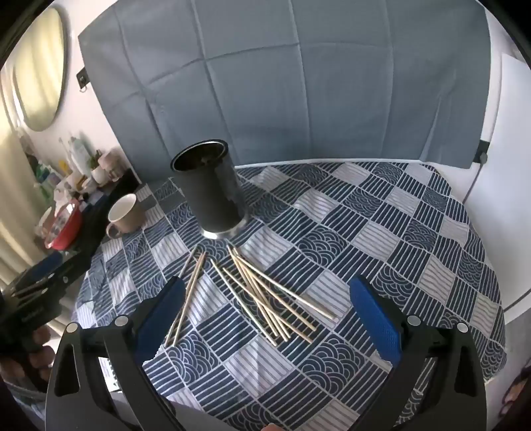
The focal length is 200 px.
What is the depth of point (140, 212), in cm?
47.3
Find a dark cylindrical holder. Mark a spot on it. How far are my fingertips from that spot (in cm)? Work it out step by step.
Where the fingertips would meet: pixel (266, 277), depth ≈ 12.9 cm
Dark cylindrical holder: pixel (203, 168), depth ≈ 30.3 cm
Forward = object depth − fingertip depth = 30.3 − 12.9 = 17.4 cm
Right of the fingertips ≈ -9.7 cm
Down from the fingertips ≈ -11.9 cm
Straight-line distance = √(forward² + right² + down²) = √(17.4² + (-9.7)² + (-11.9)²) = 23.2 cm
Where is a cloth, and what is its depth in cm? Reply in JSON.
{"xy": [323, 223], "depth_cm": 39.4}
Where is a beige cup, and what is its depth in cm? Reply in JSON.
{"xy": [126, 216], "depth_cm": 42.5}
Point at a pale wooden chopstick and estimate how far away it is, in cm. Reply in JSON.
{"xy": [246, 309], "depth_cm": 30.0}
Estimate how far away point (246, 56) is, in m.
0.335
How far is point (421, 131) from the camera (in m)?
0.394
